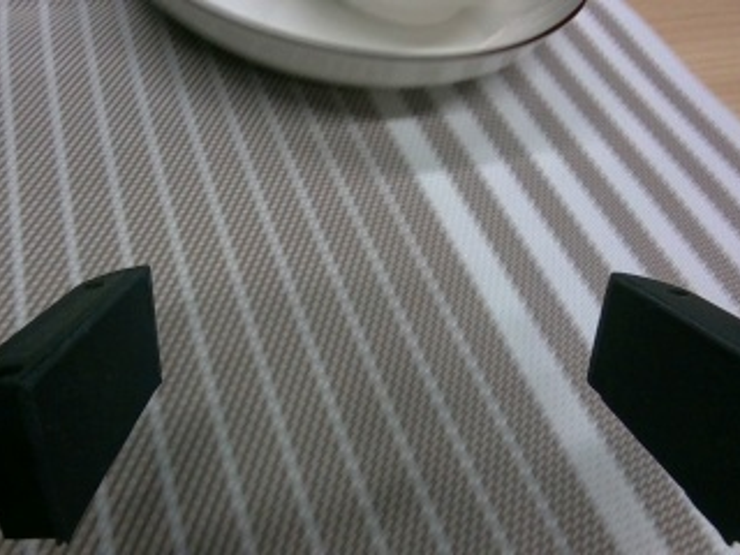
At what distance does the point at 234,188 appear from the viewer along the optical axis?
14.2cm

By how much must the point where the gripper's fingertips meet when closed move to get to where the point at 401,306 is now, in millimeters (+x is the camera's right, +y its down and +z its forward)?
(7, 1, 21)

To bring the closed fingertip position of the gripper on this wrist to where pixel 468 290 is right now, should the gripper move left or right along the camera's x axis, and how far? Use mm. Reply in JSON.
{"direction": "right", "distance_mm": 26}

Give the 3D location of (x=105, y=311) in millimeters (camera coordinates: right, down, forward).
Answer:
(-41, 5, 73)

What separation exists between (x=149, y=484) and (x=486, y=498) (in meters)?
0.072

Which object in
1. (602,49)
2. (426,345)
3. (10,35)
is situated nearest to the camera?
(426,345)

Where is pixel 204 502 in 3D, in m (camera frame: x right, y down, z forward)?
(-0.034, 0.046, 0.099)

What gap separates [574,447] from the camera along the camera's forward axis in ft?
0.407

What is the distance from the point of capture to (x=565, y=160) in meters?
0.180

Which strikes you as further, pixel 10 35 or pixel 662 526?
pixel 10 35

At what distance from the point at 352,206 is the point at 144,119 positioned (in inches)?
2.76

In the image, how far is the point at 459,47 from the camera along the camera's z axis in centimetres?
18.8

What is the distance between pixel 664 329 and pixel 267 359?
8.0 centimetres

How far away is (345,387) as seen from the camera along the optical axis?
119 mm

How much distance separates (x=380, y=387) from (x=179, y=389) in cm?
4.7

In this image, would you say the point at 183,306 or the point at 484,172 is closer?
the point at 183,306

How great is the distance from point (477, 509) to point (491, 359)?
0.120 feet

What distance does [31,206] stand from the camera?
0.407 feet

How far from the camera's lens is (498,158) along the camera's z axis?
173 millimetres

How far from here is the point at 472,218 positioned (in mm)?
156

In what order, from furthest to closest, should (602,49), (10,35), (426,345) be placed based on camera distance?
(602,49), (10,35), (426,345)

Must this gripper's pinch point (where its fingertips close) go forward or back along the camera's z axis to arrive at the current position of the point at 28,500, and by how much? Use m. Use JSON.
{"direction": "back", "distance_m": 0.054}

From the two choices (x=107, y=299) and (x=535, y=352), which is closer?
(x=107, y=299)

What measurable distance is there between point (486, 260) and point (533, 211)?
28mm

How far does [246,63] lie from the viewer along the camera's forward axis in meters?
0.171

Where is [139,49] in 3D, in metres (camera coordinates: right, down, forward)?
(-0.079, -0.078, 0.164)

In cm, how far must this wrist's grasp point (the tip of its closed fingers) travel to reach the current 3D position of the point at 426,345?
2.4
